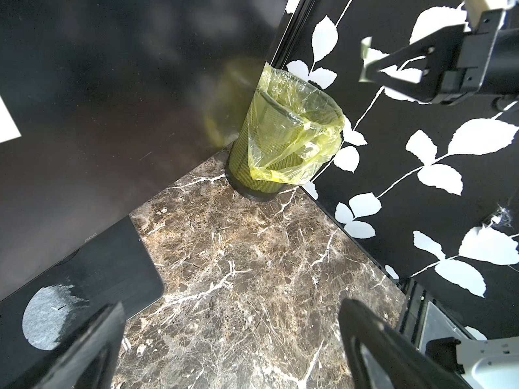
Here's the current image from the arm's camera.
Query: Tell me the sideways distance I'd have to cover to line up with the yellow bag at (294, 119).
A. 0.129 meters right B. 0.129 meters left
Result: A
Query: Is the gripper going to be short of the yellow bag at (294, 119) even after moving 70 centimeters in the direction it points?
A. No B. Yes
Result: A
